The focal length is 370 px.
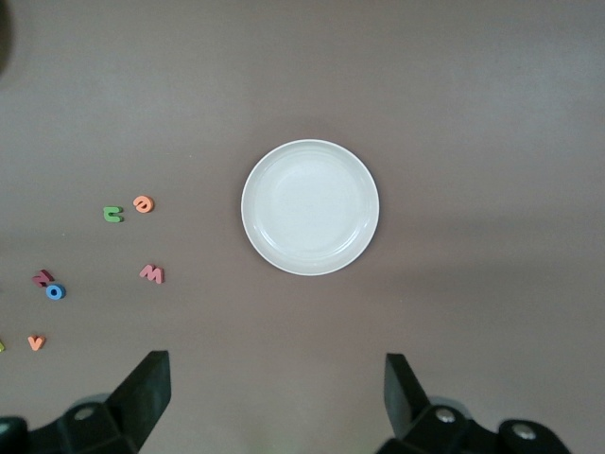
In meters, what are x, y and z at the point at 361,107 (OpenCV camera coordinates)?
(0.080, -0.171, 0.517)

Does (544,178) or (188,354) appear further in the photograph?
(188,354)

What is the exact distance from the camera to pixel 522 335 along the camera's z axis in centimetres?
58.4

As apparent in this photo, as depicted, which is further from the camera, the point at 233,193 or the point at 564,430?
the point at 564,430

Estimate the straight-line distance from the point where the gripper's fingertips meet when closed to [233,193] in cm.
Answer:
41.2

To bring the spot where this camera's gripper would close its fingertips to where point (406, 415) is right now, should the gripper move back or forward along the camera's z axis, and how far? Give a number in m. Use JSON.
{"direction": "back", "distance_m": 0.046}

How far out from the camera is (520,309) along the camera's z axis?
575 mm

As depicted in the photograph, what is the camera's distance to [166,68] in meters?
0.512

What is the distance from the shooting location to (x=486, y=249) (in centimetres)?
55.6

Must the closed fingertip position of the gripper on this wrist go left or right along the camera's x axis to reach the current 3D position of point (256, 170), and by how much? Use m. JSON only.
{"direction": "left", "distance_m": 0.058}

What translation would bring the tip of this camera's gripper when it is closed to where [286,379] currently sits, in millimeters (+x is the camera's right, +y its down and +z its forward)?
(-20, 195, 451)

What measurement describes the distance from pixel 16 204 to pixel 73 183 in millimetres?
100

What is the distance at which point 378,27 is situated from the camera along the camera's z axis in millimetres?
494

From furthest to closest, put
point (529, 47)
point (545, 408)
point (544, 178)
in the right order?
point (545, 408) → point (544, 178) → point (529, 47)

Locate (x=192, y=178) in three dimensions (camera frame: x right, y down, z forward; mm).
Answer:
(-168, -75, 545)

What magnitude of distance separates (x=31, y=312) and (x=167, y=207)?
0.301 m

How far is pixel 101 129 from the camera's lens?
0.532 m

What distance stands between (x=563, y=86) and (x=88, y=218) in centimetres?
72.1

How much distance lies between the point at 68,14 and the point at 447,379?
2.601ft

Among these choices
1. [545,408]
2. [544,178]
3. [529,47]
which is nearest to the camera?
[529,47]

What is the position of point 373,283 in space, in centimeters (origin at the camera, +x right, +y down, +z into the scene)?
(10.8, 8.6, 57.3)

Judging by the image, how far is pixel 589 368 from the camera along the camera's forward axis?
0.590 metres

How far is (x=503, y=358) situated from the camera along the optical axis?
59.4 cm

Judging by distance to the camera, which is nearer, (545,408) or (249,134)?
(249,134)

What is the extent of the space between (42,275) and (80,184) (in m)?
0.165

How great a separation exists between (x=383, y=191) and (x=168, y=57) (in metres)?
0.360

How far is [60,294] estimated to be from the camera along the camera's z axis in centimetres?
58.3
